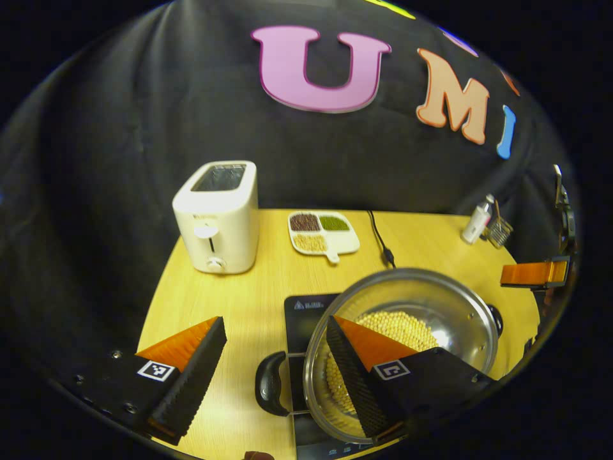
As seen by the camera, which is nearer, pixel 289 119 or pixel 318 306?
pixel 318 306

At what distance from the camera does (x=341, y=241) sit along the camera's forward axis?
0.454m

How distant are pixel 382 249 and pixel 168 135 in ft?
1.943

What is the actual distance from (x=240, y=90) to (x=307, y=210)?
388 millimetres

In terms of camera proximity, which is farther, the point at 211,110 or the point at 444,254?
the point at 444,254

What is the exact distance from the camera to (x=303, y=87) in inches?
13.31

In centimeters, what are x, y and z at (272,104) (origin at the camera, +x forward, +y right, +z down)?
(36.4, -6.2, -31.3)

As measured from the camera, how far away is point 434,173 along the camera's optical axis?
0.506 meters

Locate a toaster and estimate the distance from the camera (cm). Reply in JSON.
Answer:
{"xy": [217, 217], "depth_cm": 26.5}

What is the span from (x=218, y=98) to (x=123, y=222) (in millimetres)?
404

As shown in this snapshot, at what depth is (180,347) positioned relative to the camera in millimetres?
78

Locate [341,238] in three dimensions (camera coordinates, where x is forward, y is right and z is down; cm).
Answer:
(46.2, 8.0, 2.2)

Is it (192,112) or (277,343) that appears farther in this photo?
(192,112)

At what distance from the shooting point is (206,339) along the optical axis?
94mm

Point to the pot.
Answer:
(410,319)

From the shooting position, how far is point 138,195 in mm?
370

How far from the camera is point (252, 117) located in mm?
378

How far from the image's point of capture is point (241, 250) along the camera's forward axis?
1.038 ft

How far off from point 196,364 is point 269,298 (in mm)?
257
